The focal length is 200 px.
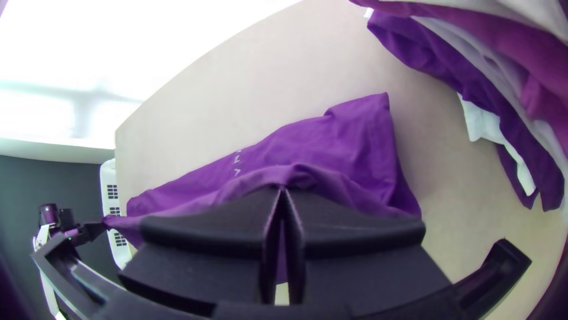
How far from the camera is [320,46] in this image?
23.9cm

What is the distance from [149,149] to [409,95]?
523 millimetres

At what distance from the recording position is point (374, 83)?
20.6cm

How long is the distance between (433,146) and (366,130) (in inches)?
3.31

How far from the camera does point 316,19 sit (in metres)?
0.244

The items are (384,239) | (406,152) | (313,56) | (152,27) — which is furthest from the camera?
(152,27)

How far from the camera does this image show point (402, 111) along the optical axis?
0.622 ft

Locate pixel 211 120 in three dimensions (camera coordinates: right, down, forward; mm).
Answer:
(-119, -26, 315)

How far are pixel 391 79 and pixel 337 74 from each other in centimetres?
6.4

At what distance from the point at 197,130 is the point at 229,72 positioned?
0.114 metres

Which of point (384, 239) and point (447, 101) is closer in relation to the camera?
point (384, 239)

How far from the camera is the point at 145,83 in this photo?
18.66 inches

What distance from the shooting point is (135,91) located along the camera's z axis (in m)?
0.496

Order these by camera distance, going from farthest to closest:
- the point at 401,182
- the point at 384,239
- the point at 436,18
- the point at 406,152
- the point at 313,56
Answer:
the point at 313,56 > the point at 406,152 > the point at 401,182 > the point at 436,18 > the point at 384,239

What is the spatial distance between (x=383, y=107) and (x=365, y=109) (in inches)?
0.68

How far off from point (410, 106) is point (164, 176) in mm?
453

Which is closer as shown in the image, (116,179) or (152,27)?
(152,27)

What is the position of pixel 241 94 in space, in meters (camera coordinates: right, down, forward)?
(-0.064, -0.060, 0.290)

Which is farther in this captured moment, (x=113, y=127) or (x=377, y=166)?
(x=113, y=127)

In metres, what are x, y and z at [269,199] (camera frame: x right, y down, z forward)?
(-0.006, 0.025, 0.076)

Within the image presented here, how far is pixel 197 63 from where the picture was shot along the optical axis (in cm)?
35.3

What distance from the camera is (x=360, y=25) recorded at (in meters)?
0.216

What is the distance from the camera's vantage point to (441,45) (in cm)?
10.4
